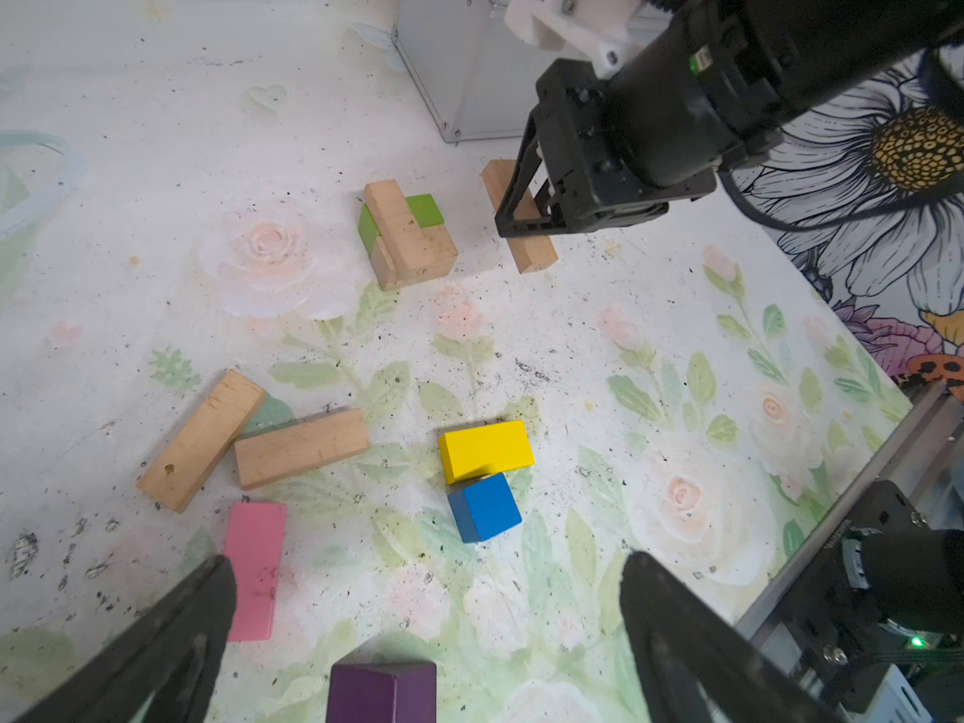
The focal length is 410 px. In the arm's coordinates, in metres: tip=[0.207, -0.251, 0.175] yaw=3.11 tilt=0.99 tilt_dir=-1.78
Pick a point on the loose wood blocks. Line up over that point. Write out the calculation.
Loose wood blocks: at (298, 447)
Where the gripper would land: (352, 585)
Error right in the picture ~ -0.039 m
Error up in the picture ~ 0.068 m
Picture right, in the arm's axes = (cos(yaw), sin(yaw)) = (cos(3.11), sin(3.11)) = (-1.000, 0.032)
Picture up, in the arm's axes = (-sin(yaw), cos(yaw)) = (-0.032, -1.000)
Move = error right * picture right + error up * picture up = -0.039 * (-1.000, 0.032) + 0.068 * (-0.032, -1.000) = (0.037, -0.069) m
Target = tip + move = (0.207, -0.251) + (0.037, -0.069) = (0.244, -0.320) m
Length of the move = sqrt(0.037**2 + (-0.069)**2) = 0.078 m
Lined up already (within 0.02 m)? 0.078 >= 0.02, so no
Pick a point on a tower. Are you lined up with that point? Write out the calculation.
Tower: at (406, 235)
Where the gripper would land: (352, 585)
Error right in the picture ~ 0.016 m
Error up in the picture ~ 0.207 m
Picture right, in the arm's axes = (cos(yaw), sin(yaw)) = (cos(3.11), sin(3.11)) = (-1.000, 0.032)
Picture up, in the arm's axes = (-sin(yaw), cos(yaw)) = (-0.032, -1.000)
Move = error right * picture right + error up * picture up = 0.016 * (-1.000, 0.032) + 0.207 * (-0.032, -1.000) = (-0.023, -0.206) m
Target = tip + move = (0.207, -0.251) + (-0.023, -0.206) = (0.184, -0.457) m
Length of the move = sqrt((-0.023)**2 + (-0.206)**2) = 0.207 m
Lined up (within 0.02 m)? 0.207 >= 0.02, so no
